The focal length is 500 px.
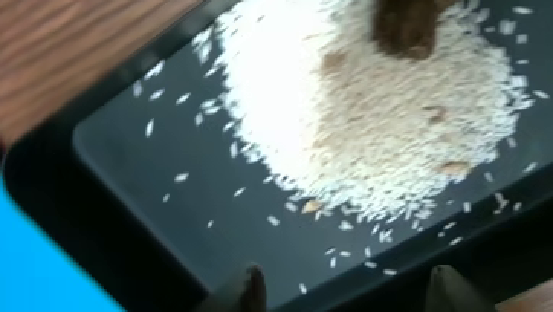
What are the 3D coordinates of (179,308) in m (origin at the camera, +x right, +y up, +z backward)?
(-0.051, -0.081, -0.286)

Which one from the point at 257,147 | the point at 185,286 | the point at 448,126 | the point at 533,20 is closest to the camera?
the point at 533,20

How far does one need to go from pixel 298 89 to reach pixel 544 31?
0.377 ft

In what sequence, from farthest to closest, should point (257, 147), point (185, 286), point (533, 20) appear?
point (185, 286)
point (257, 147)
point (533, 20)

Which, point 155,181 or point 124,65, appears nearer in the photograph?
point 124,65

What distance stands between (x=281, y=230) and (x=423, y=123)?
9.6 cm

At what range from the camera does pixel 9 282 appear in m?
0.32

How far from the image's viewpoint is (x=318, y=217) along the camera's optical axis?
0.27m

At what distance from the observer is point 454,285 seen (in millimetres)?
81

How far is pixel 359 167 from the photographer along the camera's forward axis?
9.66 inches

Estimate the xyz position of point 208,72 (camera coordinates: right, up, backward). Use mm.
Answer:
(-31, 40, -238)

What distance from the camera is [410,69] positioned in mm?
217

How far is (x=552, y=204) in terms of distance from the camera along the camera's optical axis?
23.7cm

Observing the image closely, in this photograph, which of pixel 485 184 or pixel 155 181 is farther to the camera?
pixel 155 181

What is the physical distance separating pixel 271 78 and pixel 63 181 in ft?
0.38

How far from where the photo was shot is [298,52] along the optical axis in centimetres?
22.4

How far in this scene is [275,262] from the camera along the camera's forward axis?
28.3 cm

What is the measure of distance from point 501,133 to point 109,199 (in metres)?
0.20

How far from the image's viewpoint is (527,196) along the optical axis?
0.790ft

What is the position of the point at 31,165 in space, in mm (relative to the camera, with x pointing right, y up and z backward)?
(-111, -4, -245)

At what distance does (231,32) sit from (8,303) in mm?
222

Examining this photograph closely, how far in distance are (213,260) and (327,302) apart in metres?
0.07

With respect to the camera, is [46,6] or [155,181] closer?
[46,6]
